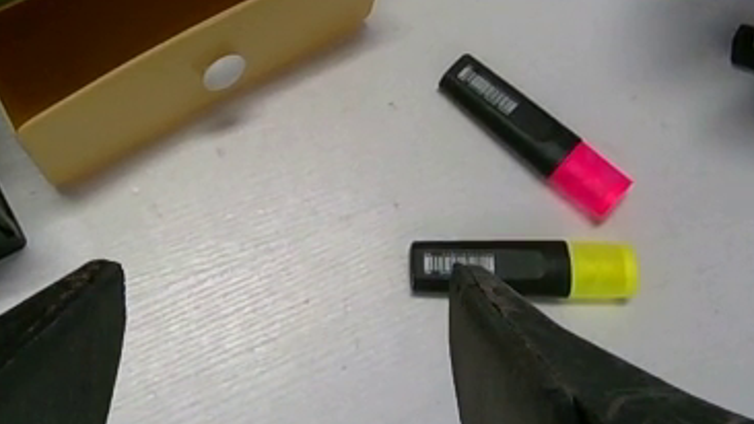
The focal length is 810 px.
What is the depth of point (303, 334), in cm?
37.0
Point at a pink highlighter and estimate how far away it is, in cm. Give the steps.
Location: (571, 167)
Opposite edges: (453, 68), (616, 204)
Apparent size = √((616 − 453)² + (204 − 68)²) = 212 px
True size ≈ 10.3 cm
Distance = focal length × true size / apparent size = 810 × 10.3 / 212 = 39.4 cm
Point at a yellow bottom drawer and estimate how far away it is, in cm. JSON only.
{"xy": [237, 17], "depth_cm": 34.4}
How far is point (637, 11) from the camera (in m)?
0.441
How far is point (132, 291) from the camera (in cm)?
37.1
